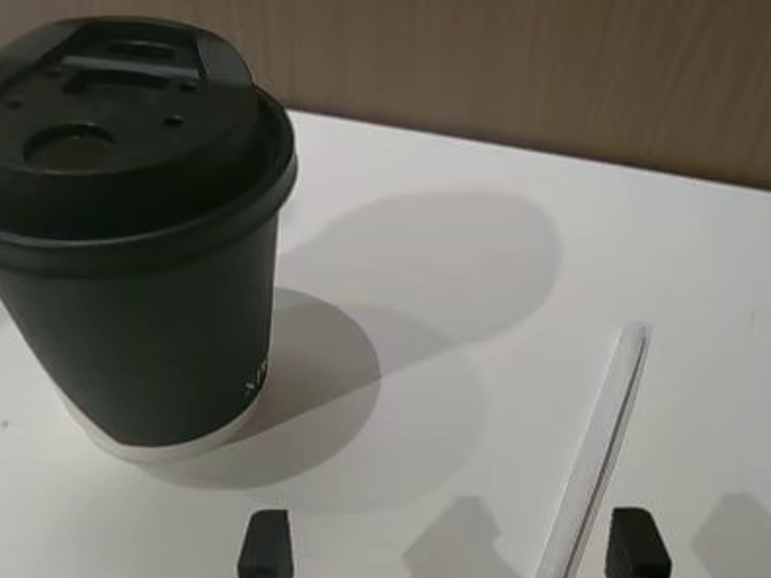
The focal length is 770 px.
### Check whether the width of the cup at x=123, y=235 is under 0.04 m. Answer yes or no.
No

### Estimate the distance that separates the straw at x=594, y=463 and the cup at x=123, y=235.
Approximately 0.161 m

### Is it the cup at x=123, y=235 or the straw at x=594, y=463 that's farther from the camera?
The straw

